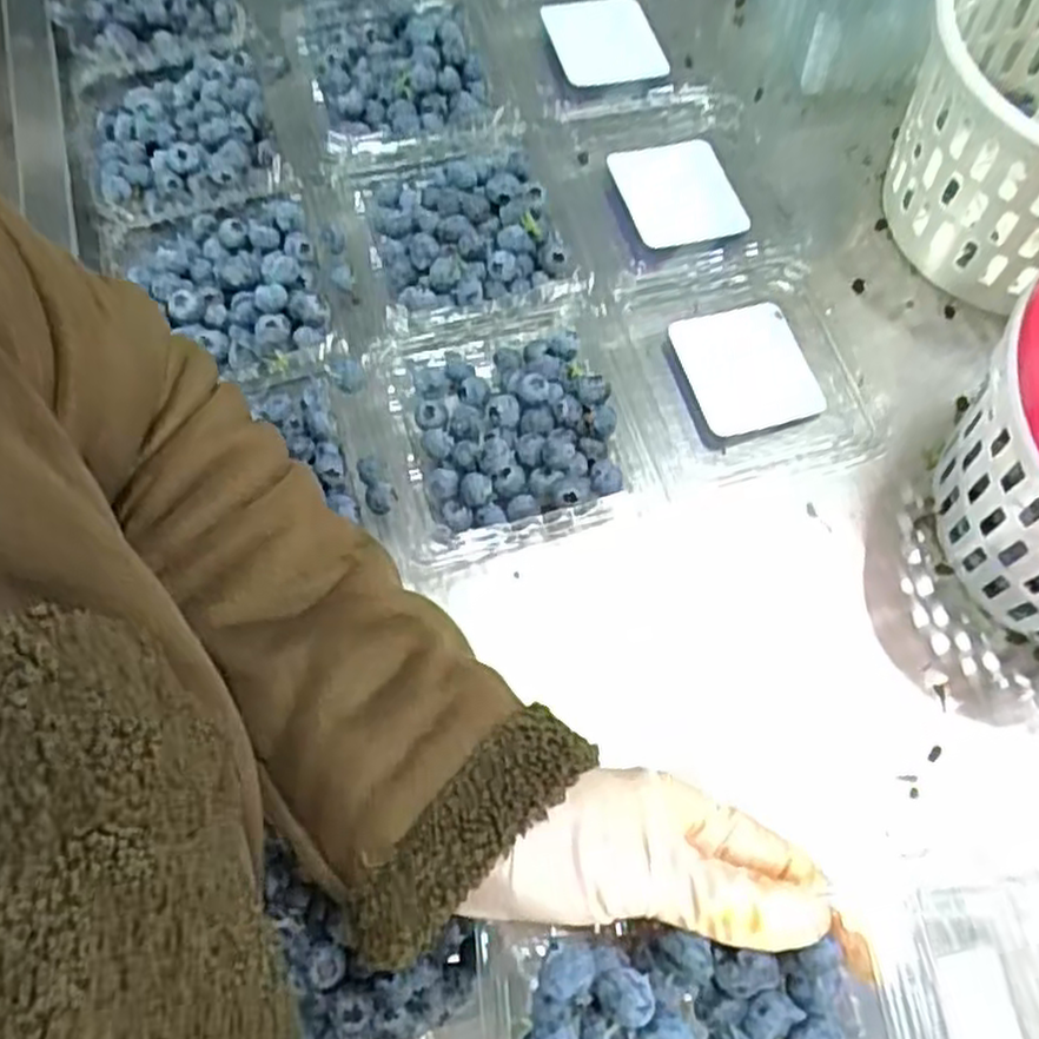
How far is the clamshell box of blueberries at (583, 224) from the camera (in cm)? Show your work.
Endpoints: (374, 263), (798, 242)
Real size ≈ 24.1 cm
Size in pixels = √((798 − 374)² + (263 − 242)²) = 425 px
Focal length ≈ 910 px
Distance from the camera = focal length × real size ÷ size in pixels = 910 × 24.1 ÷ 425 = 51.6 cm
